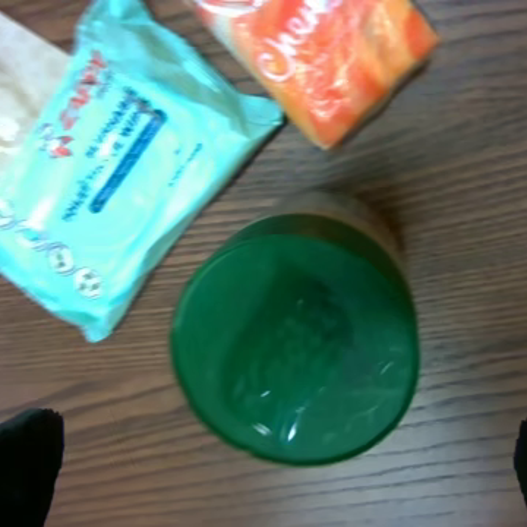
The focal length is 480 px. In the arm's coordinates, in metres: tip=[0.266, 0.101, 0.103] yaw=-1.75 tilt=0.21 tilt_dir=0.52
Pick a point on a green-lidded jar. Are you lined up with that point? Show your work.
Green-lidded jar: at (297, 338)
Spot straight below the gripper: (307, 366)
Gap right in the image ≈ -0.003 m
Gap up in the image ≈ 0.008 m
Image right, in the arm's axes = (cos(yaw), sin(yaw)) = (cos(-1.75), sin(-1.75)) = (-0.178, -0.984)
Image up, in the arm's axes = (-sin(yaw), cos(yaw)) = (0.984, -0.178)
Move = gap right × image right + gap up × image up = -0.003 × (-0.178, -0.984) + 0.008 × (0.984, -0.178) = (0.008, 0.002) m
Target = tip + move = (0.266, 0.101) + (0.008, 0.002) = (0.274, 0.103) m
Length of the move = √(0.008² + 0.002²) = 0.008 m
Lined up (within 0.02 m)? 0.008 < 0.02, so yes
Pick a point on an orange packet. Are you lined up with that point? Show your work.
Orange packet: at (330, 51)
Spot straight below the gripper: (307, 366)
Gap right in the image ≈ 0.000 m
Gap up in the image ≈ 0.084 m
Image right, in the arm's axes = (cos(yaw), sin(yaw)) = (cos(-1.75), sin(-1.75)) = (-0.178, -0.984)
Image up, in the arm's axes = (-sin(yaw), cos(yaw)) = (0.984, -0.178)
Move = gap right × image right + gap up × image up = 0.000 × (-0.178, -0.984) + 0.084 × (0.984, -0.178) = (0.083, -0.015) m
Target = tip + move = (0.266, 0.101) + (0.083, -0.015) = (0.349, 0.086) m
Length of the move = √(0.083² + (-0.015)²) = 0.084 m
Lined up (within 0.02 m)? 0.084 ≥ 0.02, so no
